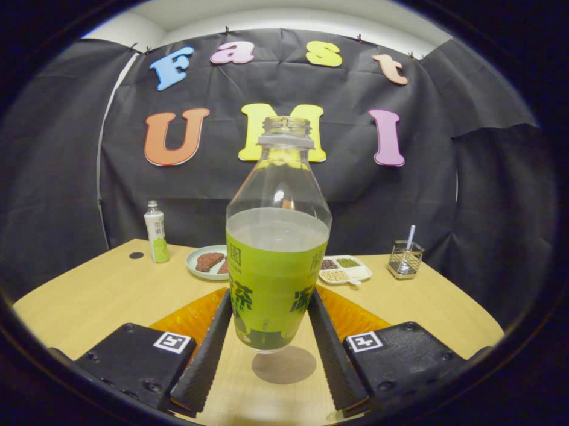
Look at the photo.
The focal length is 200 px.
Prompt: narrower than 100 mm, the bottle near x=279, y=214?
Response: Yes.

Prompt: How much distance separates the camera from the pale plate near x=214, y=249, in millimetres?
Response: 599

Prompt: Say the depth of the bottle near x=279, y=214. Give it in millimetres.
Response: 93

